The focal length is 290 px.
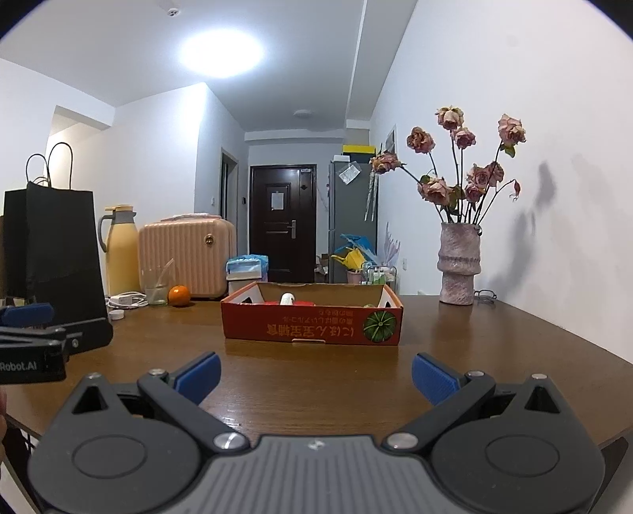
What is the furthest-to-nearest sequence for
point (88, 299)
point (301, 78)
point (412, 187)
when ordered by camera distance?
point (301, 78), point (412, 187), point (88, 299)

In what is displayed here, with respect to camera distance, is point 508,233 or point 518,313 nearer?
point 518,313

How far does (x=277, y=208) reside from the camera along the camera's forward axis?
200.56 inches

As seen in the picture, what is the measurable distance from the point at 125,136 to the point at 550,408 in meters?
4.067

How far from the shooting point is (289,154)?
4917 millimetres

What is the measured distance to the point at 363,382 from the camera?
38.2cm

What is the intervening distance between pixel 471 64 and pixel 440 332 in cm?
113.0

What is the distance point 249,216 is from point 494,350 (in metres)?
5.087

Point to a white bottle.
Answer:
[288, 299]

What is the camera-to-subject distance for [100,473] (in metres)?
0.036

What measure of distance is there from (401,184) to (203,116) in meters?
2.367

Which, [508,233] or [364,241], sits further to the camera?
[364,241]

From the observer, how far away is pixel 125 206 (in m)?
0.834

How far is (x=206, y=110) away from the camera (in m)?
2.858

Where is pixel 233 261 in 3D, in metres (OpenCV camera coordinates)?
(-0.242, -0.070, 0.816)

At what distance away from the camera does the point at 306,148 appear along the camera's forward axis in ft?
16.054

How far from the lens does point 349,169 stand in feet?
10.725

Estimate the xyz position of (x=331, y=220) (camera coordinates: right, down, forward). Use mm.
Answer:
(162, -769, 3412)
